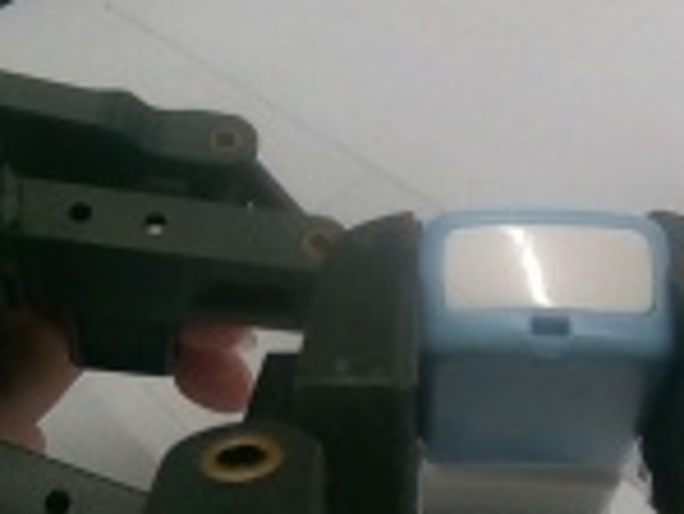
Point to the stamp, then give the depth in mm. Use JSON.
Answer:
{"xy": [543, 346], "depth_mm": 85}

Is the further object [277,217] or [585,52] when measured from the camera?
[585,52]

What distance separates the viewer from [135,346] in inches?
6.35

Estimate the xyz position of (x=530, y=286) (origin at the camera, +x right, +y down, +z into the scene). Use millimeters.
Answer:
(17, 3, 87)

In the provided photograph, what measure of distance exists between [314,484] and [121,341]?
98 millimetres

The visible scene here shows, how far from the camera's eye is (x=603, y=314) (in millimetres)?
86

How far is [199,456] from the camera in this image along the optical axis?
0.07 meters

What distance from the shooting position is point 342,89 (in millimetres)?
341

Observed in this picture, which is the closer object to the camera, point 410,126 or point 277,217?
point 277,217

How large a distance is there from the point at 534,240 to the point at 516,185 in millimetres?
193

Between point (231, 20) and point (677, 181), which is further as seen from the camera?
point (231, 20)

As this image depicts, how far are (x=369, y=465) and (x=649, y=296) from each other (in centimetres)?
3.0

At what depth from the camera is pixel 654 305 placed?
0.09 meters

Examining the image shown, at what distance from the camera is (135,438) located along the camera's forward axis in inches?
10.11

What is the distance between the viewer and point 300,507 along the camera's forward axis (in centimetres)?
6.5

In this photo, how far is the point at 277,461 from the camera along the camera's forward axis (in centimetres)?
7.0

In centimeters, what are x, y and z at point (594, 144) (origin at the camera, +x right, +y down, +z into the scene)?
(7.3, -3.2, 28.2)
